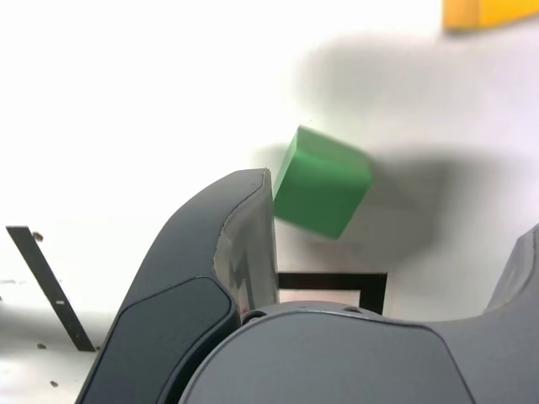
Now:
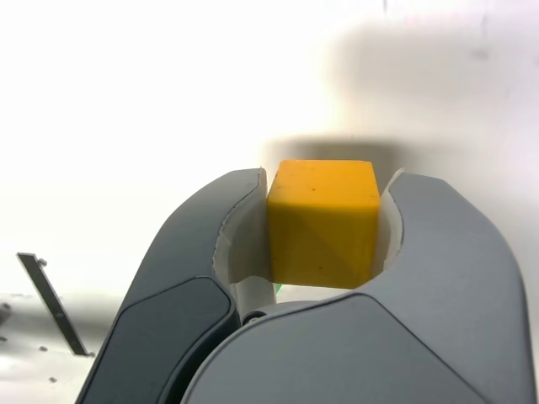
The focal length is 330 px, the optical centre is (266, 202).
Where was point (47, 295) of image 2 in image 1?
[44, 277]
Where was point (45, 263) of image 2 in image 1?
[40, 238]
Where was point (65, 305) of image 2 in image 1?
[65, 292]
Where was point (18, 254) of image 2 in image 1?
[7, 228]
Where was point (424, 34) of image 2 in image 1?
out of view
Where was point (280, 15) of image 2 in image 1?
out of view
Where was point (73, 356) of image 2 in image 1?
[77, 353]
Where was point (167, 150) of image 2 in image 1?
[192, 67]
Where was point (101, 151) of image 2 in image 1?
[107, 76]
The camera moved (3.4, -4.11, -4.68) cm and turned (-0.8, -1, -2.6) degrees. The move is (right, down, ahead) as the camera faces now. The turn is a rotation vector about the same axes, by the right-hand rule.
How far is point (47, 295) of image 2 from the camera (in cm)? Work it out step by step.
Match in image 1: (44, 277)
Lens distortion: small
With the camera's turn undone = (44, 277) rotated by (0.8, 1, 2.6) degrees = (50, 261)
Parallax in y = 261 - 295 = -34 px
Pixels from centre = 261 - 202 = 59 px
Depth = (focal length * move down - pixels from centre * move ahead) / parallax = (330 * (-4.11) - 59 * (-4.68)) / (-34) = (-1356.3 - (-276.12)) / (-34) = -1080.18 / (-34) = 31.8 cm
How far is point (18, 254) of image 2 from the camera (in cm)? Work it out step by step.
Match in image 1: (7, 228)
Lens distortion: small
With the camera's turn undone = (7, 228) rotated by (0.8, 1, 2.6) degrees = (16, 212)
Parallax in y = 212 - 254 = -42 px
Pixels from centre = 212 - 202 = 10 px
Depth = (focal length * move down - pixels from centre * move ahead) / parallax = (330 * (-4.11) - 10 * (-4.68)) / (-42) = (-1356.3 - (-46.8)) / (-42) = -1309.5 / (-42) = 31.2 cm
